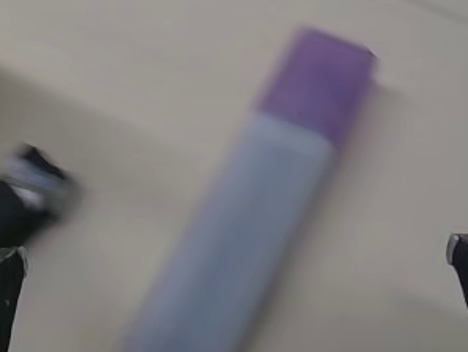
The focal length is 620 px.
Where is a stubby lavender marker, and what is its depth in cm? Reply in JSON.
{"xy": [185, 340], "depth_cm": 14.6}
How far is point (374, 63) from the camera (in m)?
0.187
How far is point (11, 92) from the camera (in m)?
0.198
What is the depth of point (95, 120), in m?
0.192
